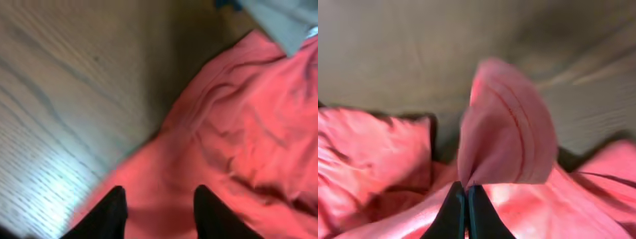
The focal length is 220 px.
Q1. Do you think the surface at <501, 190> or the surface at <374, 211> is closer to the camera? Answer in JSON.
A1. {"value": "surface at <501, 190>"}

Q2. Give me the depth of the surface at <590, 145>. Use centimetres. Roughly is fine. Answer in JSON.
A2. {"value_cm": 24}

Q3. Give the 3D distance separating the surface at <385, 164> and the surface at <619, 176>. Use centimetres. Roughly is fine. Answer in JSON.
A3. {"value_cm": 28}

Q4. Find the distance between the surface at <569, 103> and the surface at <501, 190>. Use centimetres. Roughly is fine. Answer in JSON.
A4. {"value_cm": 12}

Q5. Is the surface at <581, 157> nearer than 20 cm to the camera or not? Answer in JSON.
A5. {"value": false}

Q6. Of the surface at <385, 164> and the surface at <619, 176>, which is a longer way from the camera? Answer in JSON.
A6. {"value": "surface at <385, 164>"}

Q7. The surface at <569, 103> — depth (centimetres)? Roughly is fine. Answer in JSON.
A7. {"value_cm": 24}

